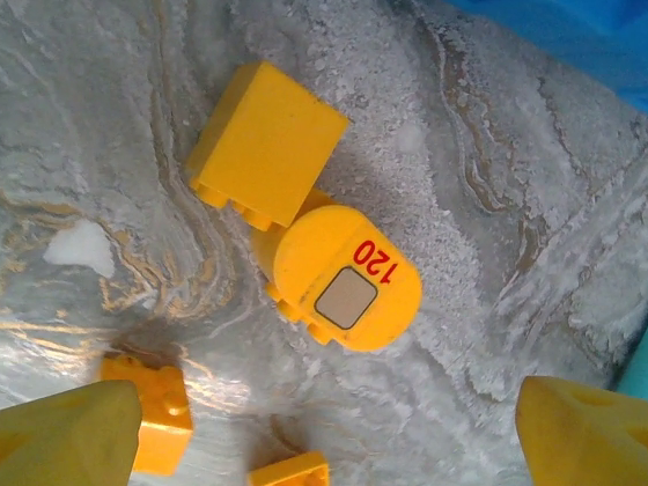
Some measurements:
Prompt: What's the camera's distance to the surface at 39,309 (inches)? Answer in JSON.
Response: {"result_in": 5.9}

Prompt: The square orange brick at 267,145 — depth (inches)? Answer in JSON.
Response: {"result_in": 5.1}

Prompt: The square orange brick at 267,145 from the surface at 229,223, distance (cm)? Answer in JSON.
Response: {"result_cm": 4.5}

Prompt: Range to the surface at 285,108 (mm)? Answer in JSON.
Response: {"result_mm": 128}

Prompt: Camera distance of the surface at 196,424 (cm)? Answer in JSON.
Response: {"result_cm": 18.6}

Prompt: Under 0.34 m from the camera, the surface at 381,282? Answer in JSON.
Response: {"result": true}

